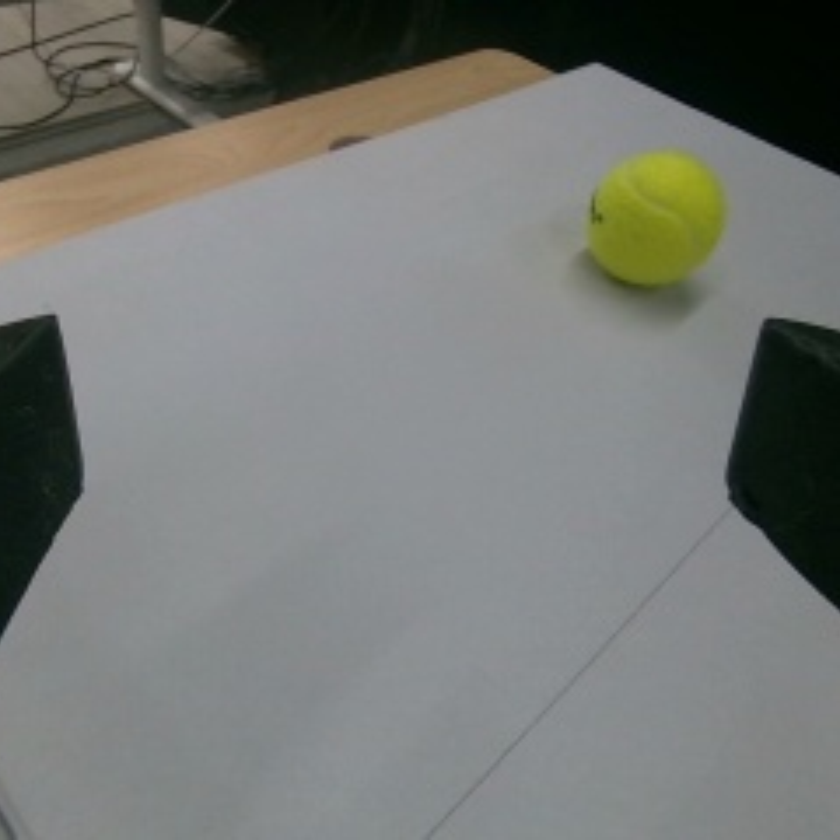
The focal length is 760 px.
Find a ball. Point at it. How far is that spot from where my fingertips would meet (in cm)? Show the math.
Where the fingertips would meet: pixel (389, 387), depth ≈ 10.8 cm
Ball: pixel (656, 218), depth ≈ 36.1 cm
Forward = object depth − fingertip depth = 36.1 − 10.8 = 25.3 cm
Right of the fingertips ≈ 13.8 cm
Down from the fingertips ≈ -9.2 cm
Straight-line distance = √(forward² + right² + down²) = √(25.3² + 13.8² + (-9.2)²) = 30.3 cm
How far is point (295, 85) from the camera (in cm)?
193.2
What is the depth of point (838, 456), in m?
0.078
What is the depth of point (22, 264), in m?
0.354
